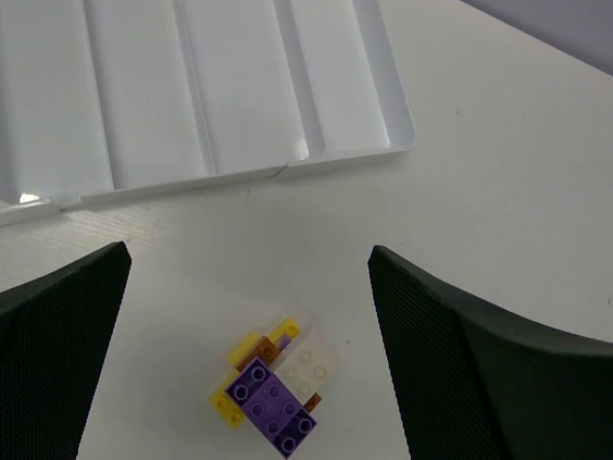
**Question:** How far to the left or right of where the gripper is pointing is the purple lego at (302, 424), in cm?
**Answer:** 3.3 cm right

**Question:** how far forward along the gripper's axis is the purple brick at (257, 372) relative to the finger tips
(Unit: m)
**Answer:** about 0.012 m

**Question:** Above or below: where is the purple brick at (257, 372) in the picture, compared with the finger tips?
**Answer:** below

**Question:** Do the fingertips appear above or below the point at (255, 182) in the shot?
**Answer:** below

